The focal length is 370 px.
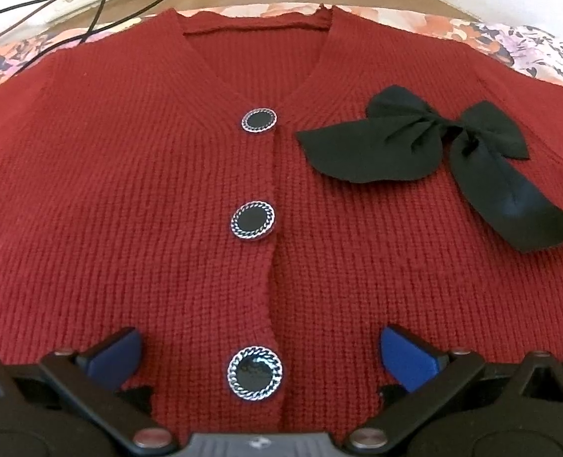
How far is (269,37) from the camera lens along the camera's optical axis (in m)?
0.280

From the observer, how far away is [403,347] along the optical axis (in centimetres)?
11.8

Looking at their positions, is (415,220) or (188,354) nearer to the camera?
(188,354)

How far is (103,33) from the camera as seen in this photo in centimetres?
30.0

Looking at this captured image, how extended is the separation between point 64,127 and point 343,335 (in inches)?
8.46

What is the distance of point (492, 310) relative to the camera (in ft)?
0.496

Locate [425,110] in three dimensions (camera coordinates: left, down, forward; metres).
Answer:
(-0.097, -0.080, 0.226)

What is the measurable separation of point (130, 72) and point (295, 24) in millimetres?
145

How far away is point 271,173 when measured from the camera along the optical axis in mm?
190

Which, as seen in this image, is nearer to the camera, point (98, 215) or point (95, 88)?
point (98, 215)

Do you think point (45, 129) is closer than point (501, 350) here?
No

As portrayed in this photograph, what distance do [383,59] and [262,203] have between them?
17.5 cm

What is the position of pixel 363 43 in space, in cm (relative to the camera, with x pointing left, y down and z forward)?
(-6.9, -15.2, 27.2)

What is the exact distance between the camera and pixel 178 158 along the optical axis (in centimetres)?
19.5

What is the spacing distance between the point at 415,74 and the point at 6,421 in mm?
301

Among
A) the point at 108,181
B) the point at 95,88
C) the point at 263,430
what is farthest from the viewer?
the point at 95,88

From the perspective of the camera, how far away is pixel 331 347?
142mm

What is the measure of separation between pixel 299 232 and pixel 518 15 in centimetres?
44.0

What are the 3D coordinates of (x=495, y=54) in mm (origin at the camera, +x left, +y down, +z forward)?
(-234, -190, 321)

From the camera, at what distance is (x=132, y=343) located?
12.5 centimetres

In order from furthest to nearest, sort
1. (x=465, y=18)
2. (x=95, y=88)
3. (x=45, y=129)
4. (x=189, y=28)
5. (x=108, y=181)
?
(x=465, y=18)
(x=189, y=28)
(x=95, y=88)
(x=45, y=129)
(x=108, y=181)

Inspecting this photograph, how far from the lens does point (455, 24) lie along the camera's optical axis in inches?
13.40

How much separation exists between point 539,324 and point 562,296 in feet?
0.082
